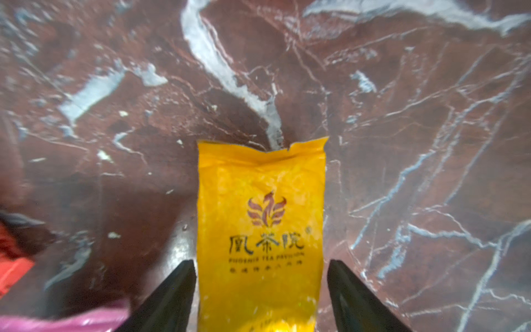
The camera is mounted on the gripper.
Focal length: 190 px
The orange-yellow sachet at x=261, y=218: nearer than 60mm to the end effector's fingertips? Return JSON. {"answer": true}
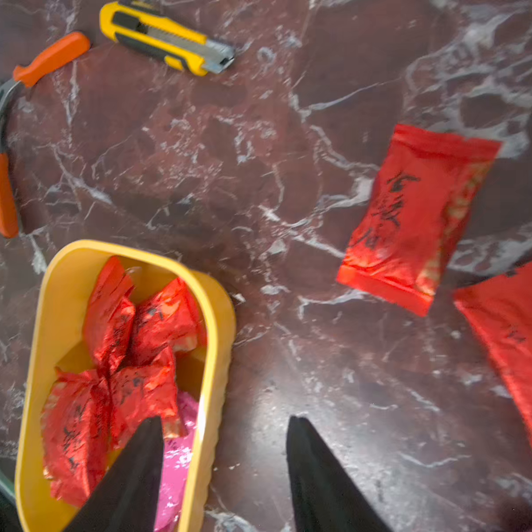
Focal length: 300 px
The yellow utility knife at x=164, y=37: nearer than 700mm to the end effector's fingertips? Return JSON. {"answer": true}
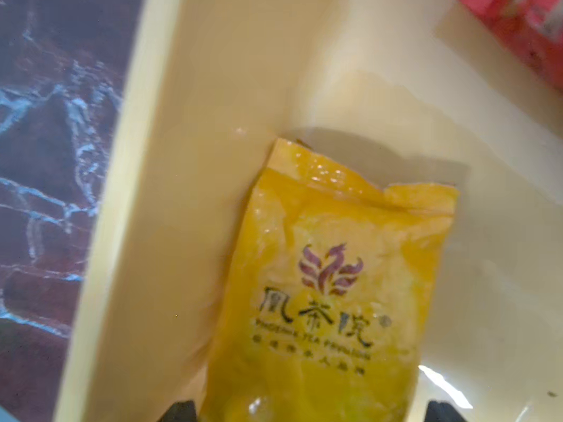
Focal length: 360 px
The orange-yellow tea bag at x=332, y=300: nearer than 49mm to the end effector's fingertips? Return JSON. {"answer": true}
